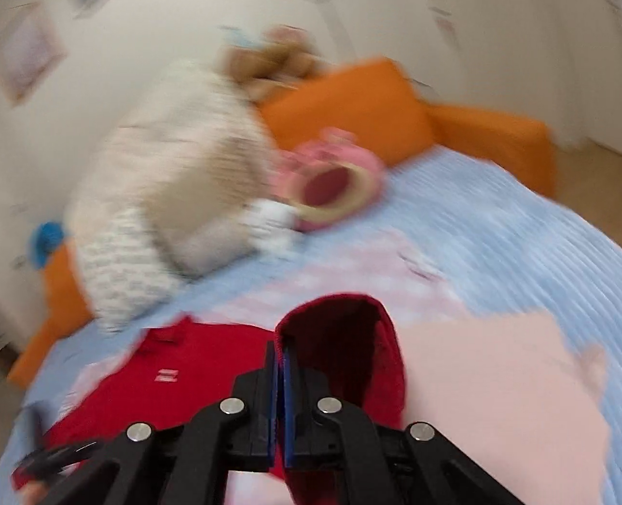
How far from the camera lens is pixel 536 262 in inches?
14.90

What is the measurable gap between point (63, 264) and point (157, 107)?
81.6 centimetres

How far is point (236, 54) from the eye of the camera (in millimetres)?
897

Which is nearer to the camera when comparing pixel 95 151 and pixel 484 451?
pixel 484 451

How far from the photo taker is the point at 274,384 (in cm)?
8.9

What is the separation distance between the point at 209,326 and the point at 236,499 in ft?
1.332

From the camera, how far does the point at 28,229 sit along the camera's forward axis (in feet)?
3.831

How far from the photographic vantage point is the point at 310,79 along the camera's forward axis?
37.84 inches

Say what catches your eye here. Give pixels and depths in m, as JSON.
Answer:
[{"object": "folded pink garment", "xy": [499, 408], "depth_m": 0.172}, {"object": "orange headboard", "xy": [354, 105], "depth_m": 0.880}, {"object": "light blue quilted cover", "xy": [523, 250], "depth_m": 0.410}]

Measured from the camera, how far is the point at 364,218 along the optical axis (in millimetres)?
797

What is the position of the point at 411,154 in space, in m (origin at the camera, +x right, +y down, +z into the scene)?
(0.342, -0.329, 0.921)

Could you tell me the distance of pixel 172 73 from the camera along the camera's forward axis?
92.4 centimetres

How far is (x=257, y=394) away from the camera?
0.274 ft

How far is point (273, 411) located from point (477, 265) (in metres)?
0.472

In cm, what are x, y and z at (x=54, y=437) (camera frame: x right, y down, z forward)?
(-71.6, 52.1, 47.0)

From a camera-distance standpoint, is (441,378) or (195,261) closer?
(441,378)

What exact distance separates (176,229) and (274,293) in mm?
393

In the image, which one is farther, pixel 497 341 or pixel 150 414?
pixel 150 414
